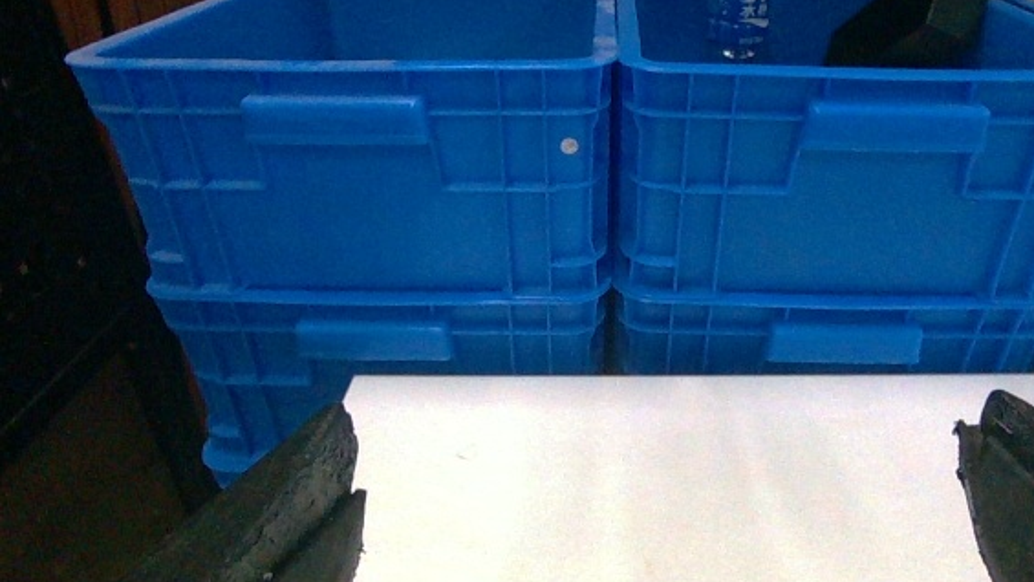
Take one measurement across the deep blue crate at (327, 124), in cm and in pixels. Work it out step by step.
Actual span ≈ 29.3 cm
Edge pixels: (102, 120), (607, 129)
Apparent span = √((607 − 102)² + (129 − 120)²) = 505 px
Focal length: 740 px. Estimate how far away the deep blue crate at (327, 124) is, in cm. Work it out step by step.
Distance from the camera = focal length × actual span / apparent span = 740 × 29.3 / 505 = 42.9 cm
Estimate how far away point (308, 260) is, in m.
0.472
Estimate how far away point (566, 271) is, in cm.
48.1
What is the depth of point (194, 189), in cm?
44.3
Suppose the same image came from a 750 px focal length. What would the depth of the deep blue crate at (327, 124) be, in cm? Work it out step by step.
Distance from the camera = focal length × actual span / apparent span = 750 × 29.3 / 505 = 43.5 cm
